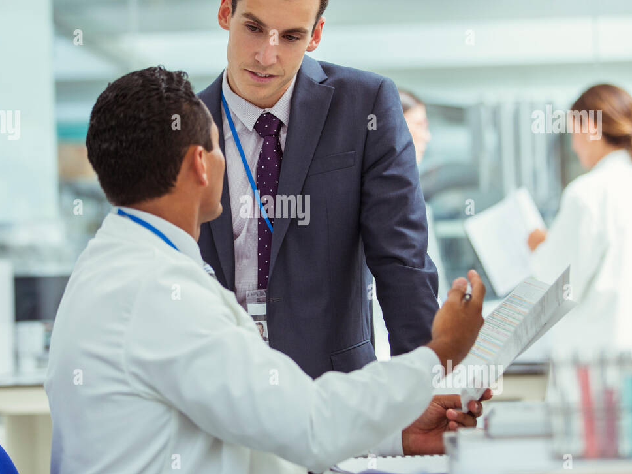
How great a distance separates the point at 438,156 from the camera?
378cm

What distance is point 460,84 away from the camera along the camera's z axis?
3776 millimetres

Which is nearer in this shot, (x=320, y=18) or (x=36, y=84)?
(x=320, y=18)

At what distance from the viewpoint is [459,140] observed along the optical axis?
379cm

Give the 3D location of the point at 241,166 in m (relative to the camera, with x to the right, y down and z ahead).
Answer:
(-0.16, -0.15, 1.59)

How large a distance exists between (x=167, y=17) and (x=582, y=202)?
2.18 metres

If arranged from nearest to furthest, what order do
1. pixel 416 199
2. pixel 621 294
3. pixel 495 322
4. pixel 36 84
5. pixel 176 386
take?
pixel 176 386 → pixel 495 322 → pixel 416 199 → pixel 621 294 → pixel 36 84

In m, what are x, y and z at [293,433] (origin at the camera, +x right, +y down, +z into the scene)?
(-0.03, 0.24, 0.92)

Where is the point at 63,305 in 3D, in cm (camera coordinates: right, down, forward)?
(-35, 10, 106)

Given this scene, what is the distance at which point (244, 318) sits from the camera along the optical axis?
3.49ft

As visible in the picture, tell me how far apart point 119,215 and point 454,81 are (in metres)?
2.94

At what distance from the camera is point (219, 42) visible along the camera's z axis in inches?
150

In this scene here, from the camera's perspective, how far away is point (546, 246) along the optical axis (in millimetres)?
3030

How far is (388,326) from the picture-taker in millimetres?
1521

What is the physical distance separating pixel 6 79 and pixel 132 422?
9.45ft

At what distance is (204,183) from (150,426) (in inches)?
14.4

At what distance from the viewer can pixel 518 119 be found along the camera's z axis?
149 inches

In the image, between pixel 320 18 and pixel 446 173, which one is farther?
pixel 446 173

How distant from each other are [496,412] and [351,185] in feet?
2.13

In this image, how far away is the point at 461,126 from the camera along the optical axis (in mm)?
3792

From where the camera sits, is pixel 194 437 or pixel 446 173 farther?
pixel 446 173

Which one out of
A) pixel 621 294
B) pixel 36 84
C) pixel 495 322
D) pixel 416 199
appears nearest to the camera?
pixel 495 322

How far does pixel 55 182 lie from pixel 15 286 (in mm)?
545
